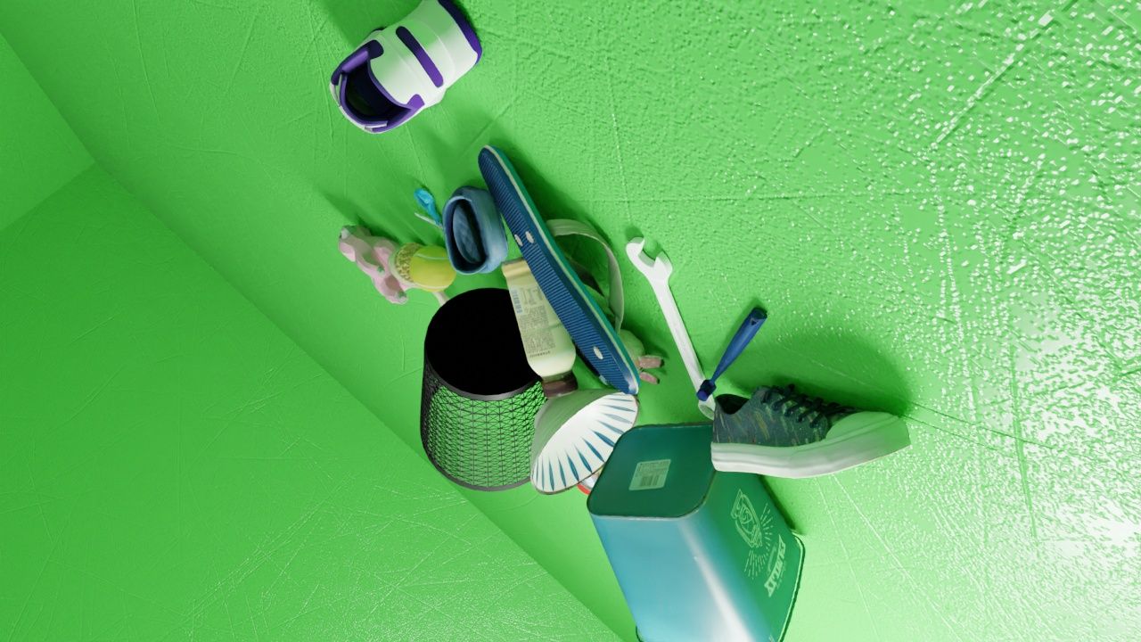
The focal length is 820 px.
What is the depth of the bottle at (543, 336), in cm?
92.7
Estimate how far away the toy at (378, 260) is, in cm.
131.8
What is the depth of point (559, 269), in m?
0.82
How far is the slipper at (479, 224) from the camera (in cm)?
91.2
